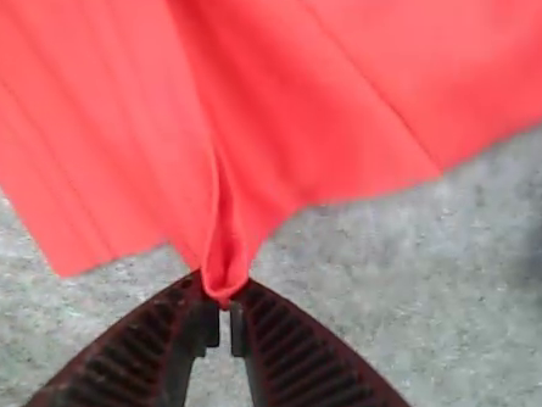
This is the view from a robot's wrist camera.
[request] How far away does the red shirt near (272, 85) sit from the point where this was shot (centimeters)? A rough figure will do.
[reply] Approximately 13 centimeters
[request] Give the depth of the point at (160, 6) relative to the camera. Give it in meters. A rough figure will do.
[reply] Approximately 0.13 meters
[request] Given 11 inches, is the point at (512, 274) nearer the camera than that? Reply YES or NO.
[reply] YES
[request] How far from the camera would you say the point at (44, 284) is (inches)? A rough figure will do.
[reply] Approximately 6 inches
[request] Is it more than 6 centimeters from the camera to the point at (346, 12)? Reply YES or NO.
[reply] YES
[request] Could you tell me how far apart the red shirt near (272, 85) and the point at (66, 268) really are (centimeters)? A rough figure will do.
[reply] Approximately 8 centimeters
